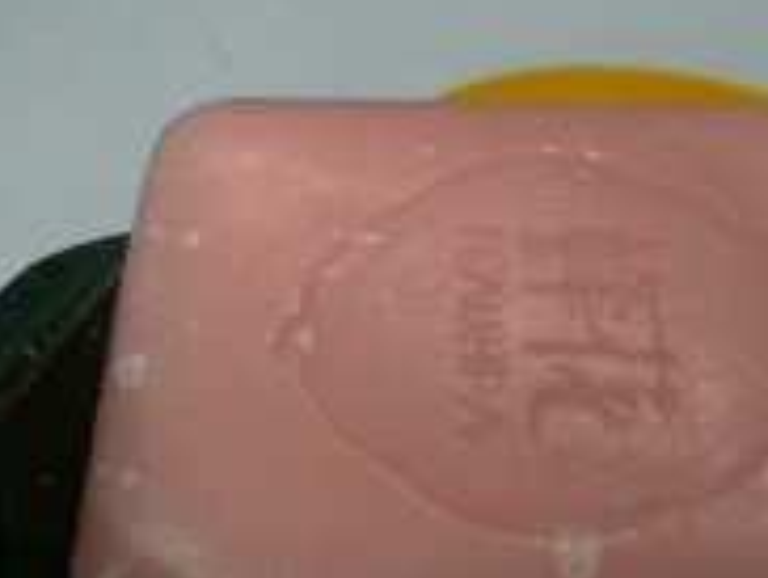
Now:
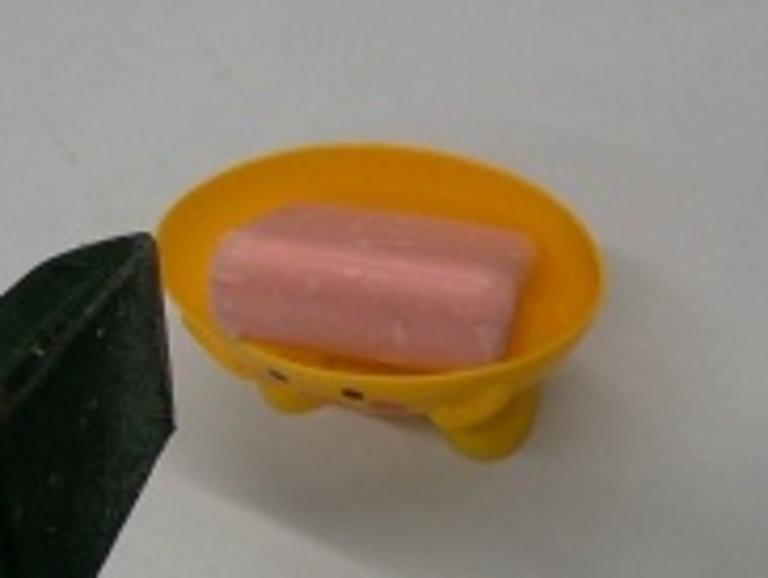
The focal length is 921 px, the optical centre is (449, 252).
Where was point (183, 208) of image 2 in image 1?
hidden
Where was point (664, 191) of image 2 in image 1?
out of view
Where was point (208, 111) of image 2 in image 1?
[387, 13]
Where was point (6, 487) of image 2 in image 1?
on the gripper
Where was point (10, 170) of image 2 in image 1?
[161, 75]
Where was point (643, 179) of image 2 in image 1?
out of view
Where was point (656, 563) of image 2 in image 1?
out of view
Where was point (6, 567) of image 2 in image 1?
on the gripper
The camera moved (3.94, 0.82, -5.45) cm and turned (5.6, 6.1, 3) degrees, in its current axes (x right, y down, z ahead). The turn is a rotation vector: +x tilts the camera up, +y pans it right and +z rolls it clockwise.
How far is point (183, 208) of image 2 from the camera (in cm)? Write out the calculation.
Same point in image 1: hidden, so can't triangulate
Depth by eye ~ 26.7 cm
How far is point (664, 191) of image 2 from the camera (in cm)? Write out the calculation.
Same point in image 1: out of view, so can't triangulate
Depth by eye ~ 31.1 cm
